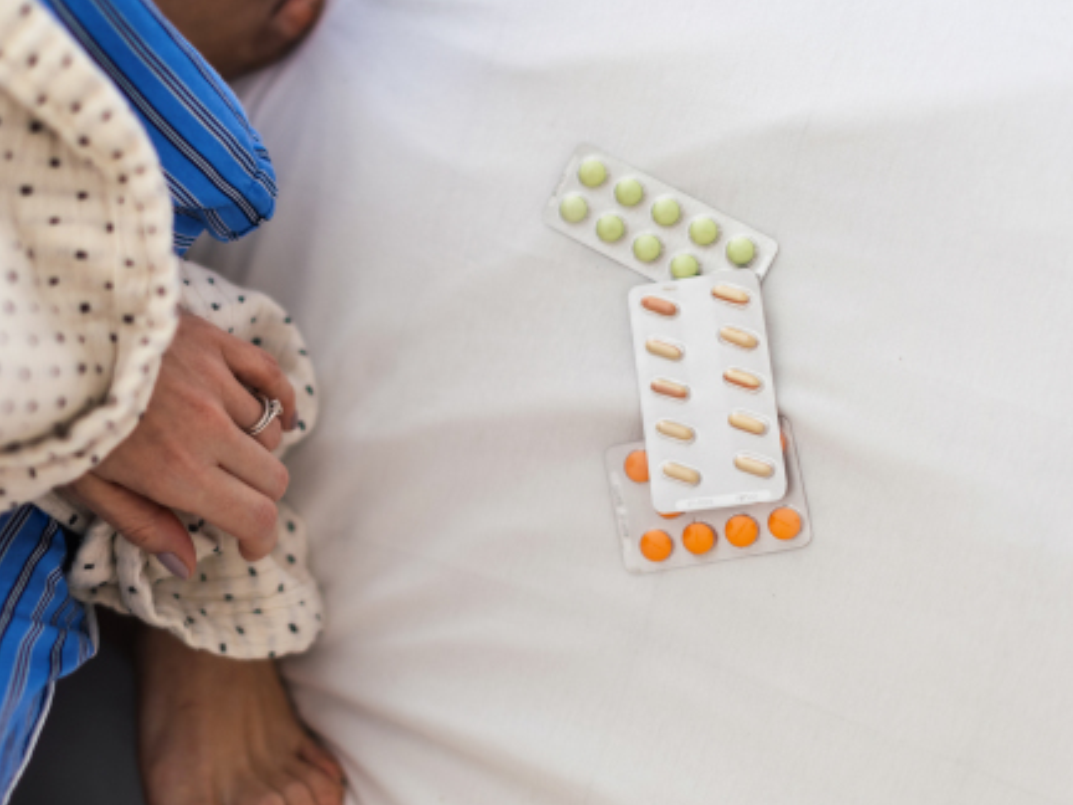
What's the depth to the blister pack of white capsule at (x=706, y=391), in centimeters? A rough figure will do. The blister pack of white capsule at (x=706, y=391) lies at roughly 58 cm from the camera.
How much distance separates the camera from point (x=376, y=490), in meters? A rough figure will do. Point (x=376, y=490) has a depth from the camera of 0.63 m.
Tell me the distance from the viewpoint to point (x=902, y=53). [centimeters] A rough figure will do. Along the camera's viewing axis, point (x=902, y=53) is 57 cm out.
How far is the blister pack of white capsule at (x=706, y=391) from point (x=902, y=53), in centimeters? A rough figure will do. Point (x=902, y=53) lies at a distance from the blister pack of white capsule at (x=706, y=391) of about 17 cm.
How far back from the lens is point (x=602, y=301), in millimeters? The range from the camera to point (x=602, y=301) is 595 mm.
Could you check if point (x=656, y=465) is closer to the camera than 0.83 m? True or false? True.
